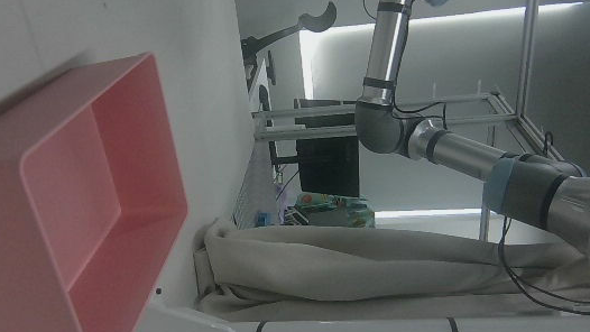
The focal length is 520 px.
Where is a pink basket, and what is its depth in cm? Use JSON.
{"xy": [57, 209], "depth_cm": 60.1}
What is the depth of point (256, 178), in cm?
189.5
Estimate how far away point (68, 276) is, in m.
0.61
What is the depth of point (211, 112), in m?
1.31
